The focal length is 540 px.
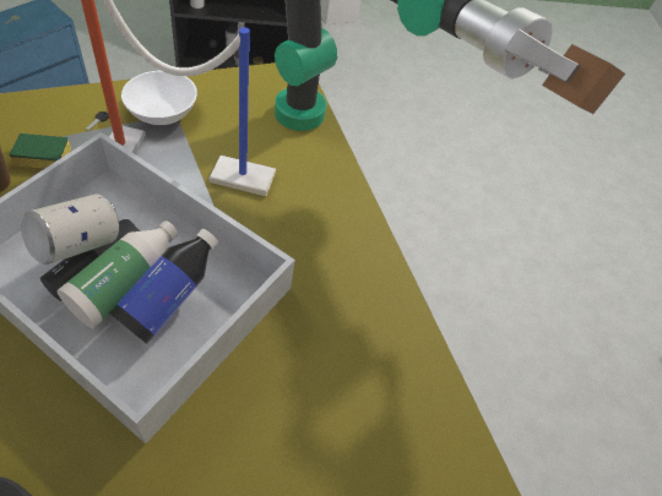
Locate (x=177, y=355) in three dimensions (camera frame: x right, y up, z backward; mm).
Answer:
(-211, -148, -727)

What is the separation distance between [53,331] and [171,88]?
0.54 metres

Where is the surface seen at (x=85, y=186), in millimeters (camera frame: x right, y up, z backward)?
(-414, 104, -882)

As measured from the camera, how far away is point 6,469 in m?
0.61

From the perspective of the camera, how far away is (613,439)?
1.78 metres

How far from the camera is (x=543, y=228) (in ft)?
7.50

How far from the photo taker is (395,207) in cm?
224.9

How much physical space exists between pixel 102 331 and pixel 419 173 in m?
1.85

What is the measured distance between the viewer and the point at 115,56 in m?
2.61

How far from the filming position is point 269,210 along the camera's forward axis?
2.987ft

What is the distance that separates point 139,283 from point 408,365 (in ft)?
1.27

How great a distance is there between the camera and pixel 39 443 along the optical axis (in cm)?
63.5

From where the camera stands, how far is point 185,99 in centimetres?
102.7

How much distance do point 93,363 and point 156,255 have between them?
16.8 centimetres
